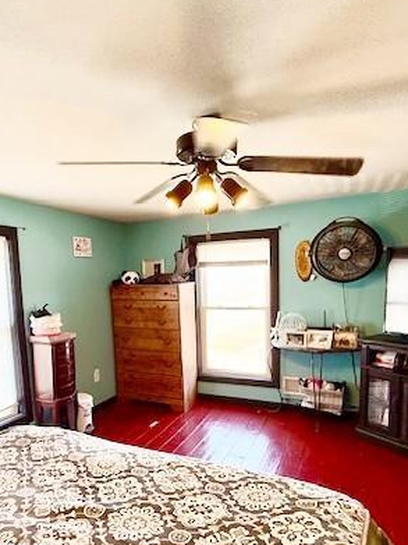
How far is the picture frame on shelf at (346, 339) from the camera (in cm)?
319.5
